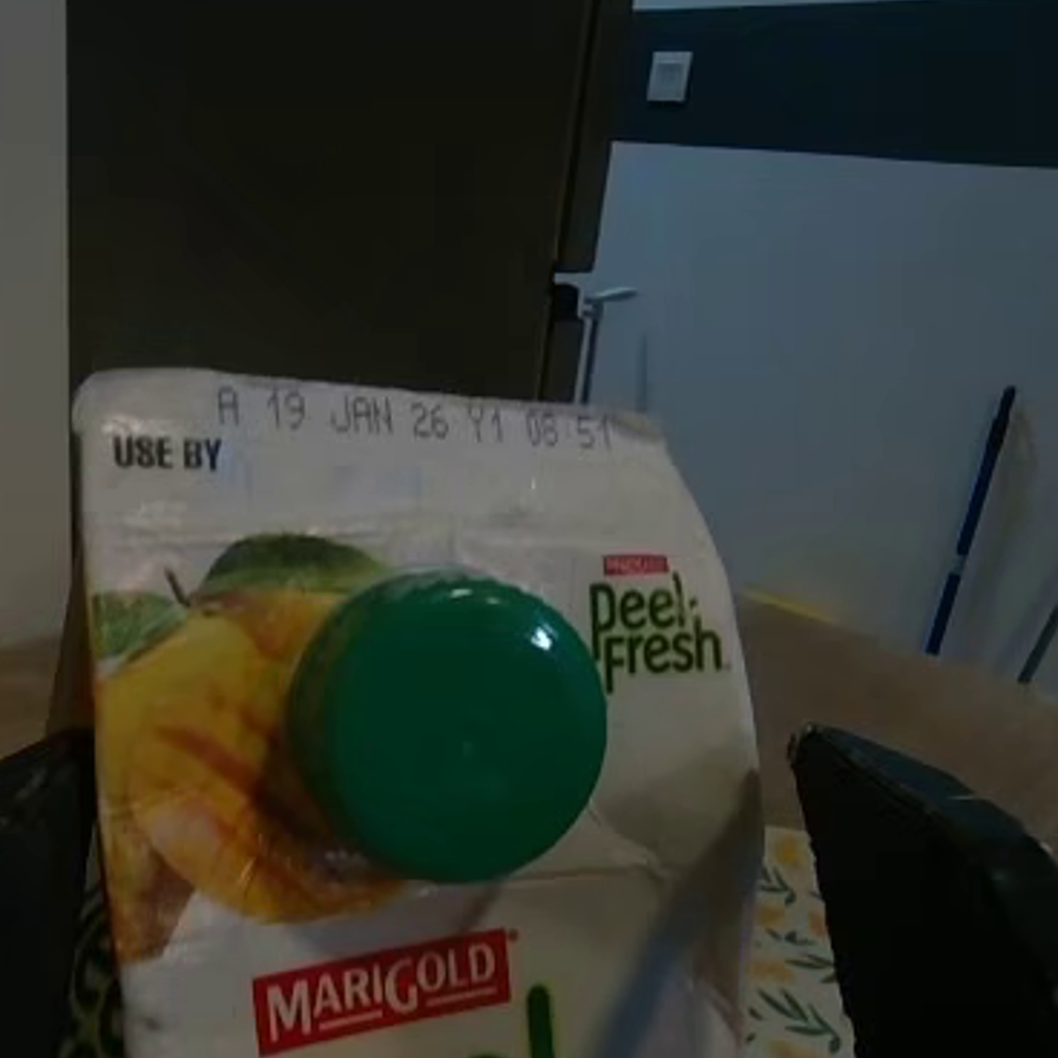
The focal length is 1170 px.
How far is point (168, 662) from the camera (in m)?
0.099
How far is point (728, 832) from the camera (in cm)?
11.8
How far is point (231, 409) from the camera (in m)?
0.110
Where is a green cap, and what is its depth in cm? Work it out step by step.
Position in the image: (444, 705)
Edges: (288, 727), (605, 727)
Apparent size = 605 - 288 = 317 px
Real size: about 2.7 cm
Depth = focal length * real size / apparent size = 1170 * 2.7 / 317 = 10.0 cm
